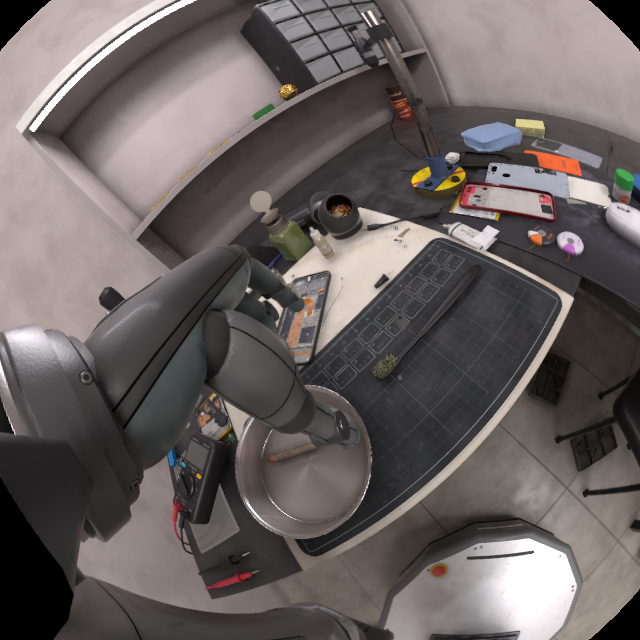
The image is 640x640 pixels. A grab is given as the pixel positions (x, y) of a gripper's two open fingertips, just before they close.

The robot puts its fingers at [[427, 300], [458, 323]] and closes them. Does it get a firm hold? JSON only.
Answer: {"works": true}

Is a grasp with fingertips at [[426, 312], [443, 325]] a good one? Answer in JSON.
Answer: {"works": true}

